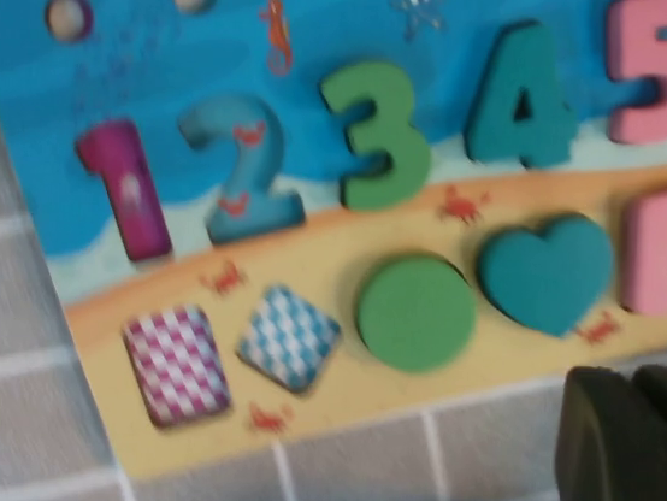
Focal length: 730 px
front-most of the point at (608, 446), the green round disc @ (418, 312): the point at (608, 446)
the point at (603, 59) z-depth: 20cm
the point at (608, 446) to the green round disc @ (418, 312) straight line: 12cm
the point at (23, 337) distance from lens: 21cm
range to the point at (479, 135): 20cm
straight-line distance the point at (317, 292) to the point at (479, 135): 6cm
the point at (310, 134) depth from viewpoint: 20cm
